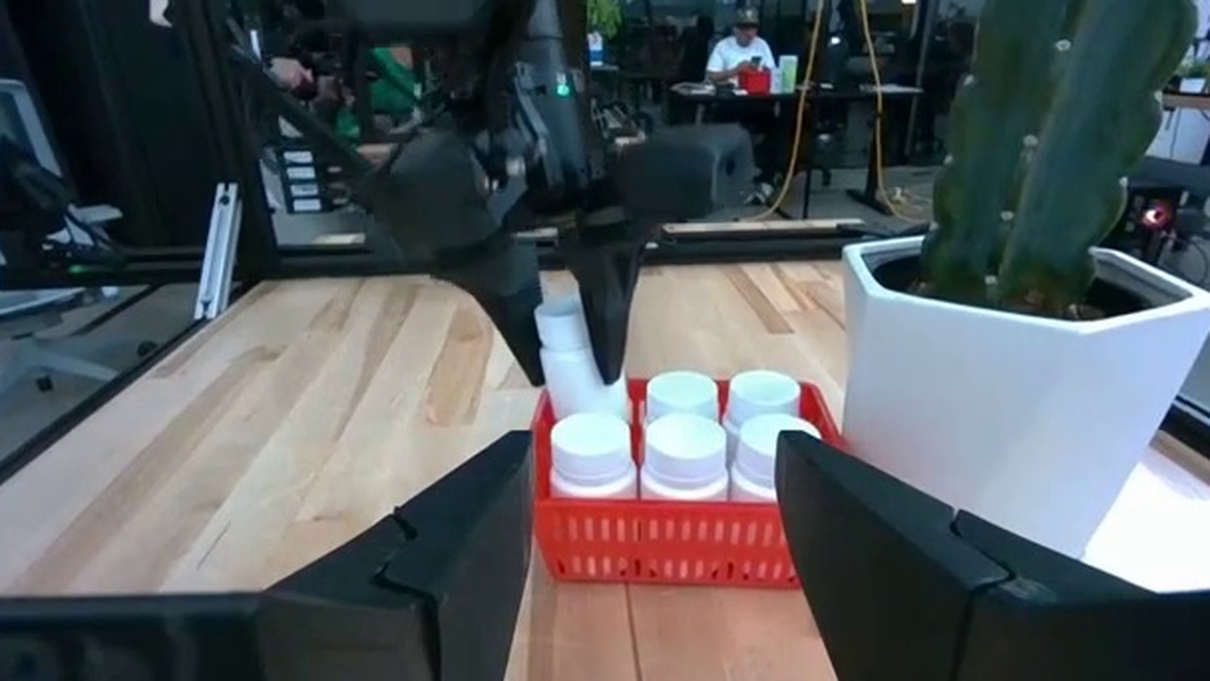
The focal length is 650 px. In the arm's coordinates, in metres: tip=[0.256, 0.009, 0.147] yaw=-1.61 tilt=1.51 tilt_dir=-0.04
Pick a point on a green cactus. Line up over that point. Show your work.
Green cactus: pixel (1057, 106)
Going straight down, the gripper lands: below the picture
Error right in the picture ≈ 0.148 m
Error up in the picture ≈ 0.150 m
Picture right, in the arm's axes = (cos(yaw), sin(yaw)) = (cos(-1.61), sin(-1.61)) = (-0.039, -0.999)
Picture up, in the arm's axes = (-sin(yaw), cos(yaw)) = (0.999, -0.039)
Move = error right · picture right + error up · picture up = 0.148 · (-0.039, -0.999) + 0.150 · (0.999, -0.039) = (0.144, -0.154) m
Target = tip + move = (0.256, 0.009) + (0.144, -0.154) = (0.400, -0.145) m
Length of the move = √(0.144² + (-0.154)²) = 0.211 m
Lined up already (within 0.02 m)? 0.211 ≥ 0.02, so no
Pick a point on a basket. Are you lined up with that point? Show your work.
Basket: pixel (609, 540)
Going straight down, the gripper lands: below the picture
Error right in the picture ≈ -0.019 m
Error up in the picture ≈ 0.136 m
Picture right, in the arm's axes = (cos(yaw), sin(yaw)) = (cos(-1.61), sin(-1.61)) = (-0.039, -0.999)
Picture up, in the arm's axes = (-sin(yaw), cos(yaw)) = (0.999, -0.039)
Move = error right · picture right + error up · picture up = -0.019 · (-0.039, -0.999) + 0.136 · (0.999, -0.039) = (0.137, 0.014) m
Target = tip + move = (0.256, 0.009) + (0.137, 0.014) = (0.393, 0.023) m
Length of the move = √(0.137² + 0.014²) = 0.138 m
Lined up (within 0.02 m)? 0.138 ≥ 0.02, so no
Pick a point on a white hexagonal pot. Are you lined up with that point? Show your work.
White hexagonal pot: pixel (1004, 409)
Going straight down, the gripper lands: below the picture
Error right in the picture ≈ 0.138 m
Error up in the picture ≈ 0.129 m
Picture right, in the arm's axes = (cos(yaw), sin(yaw)) = (cos(-1.61), sin(-1.61)) = (-0.039, -0.999)
Picture up, in the arm's axes = (-sin(yaw), cos(yaw)) = (0.999, -0.039)
Move = error right · picture right + error up · picture up = 0.138 · (-0.039, -0.999) + 0.129 · (0.999, -0.039) = (0.123, -0.143) m
Target = tip + move = (0.256, 0.009) + (0.123, -0.143) = (0.379, -0.134) m
Length of the move = √(0.123² + (-0.143)²) = 0.189 m
Lined up (within 0.02 m)? 0.189 ≥ 0.02, so no
